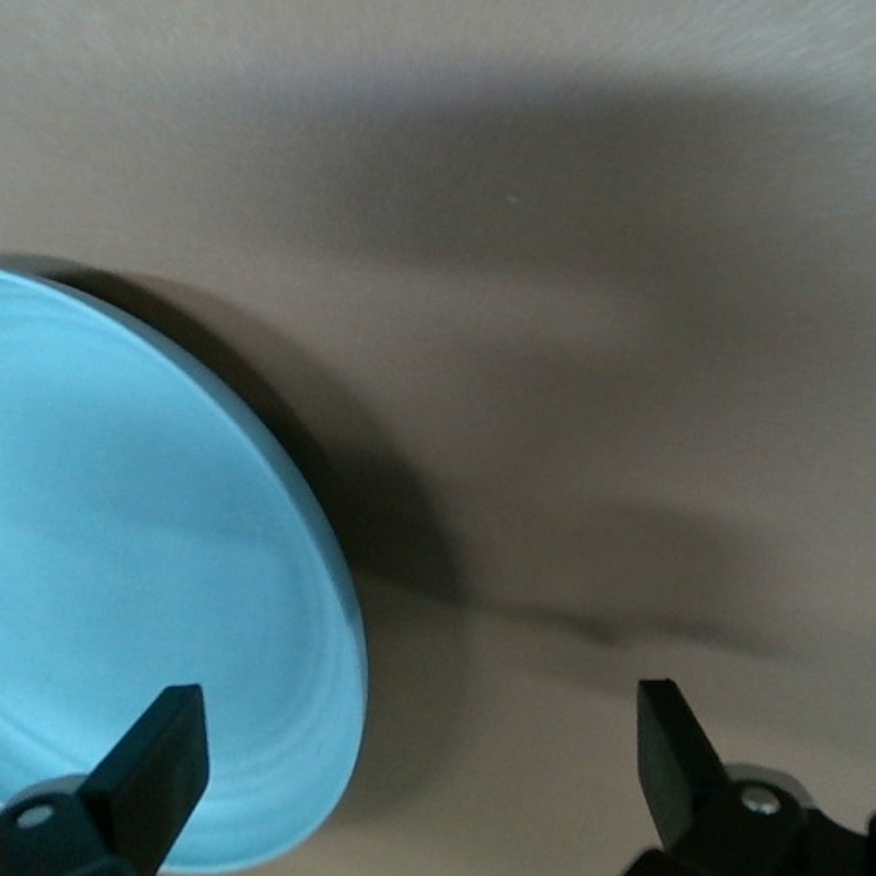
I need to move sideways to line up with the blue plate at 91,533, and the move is 10 centimeters to the left.
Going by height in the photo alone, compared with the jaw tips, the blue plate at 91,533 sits higher.
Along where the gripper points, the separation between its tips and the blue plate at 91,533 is 6 centimeters.
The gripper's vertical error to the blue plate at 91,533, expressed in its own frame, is 2 centimeters up.
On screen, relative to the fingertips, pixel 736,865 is lower.
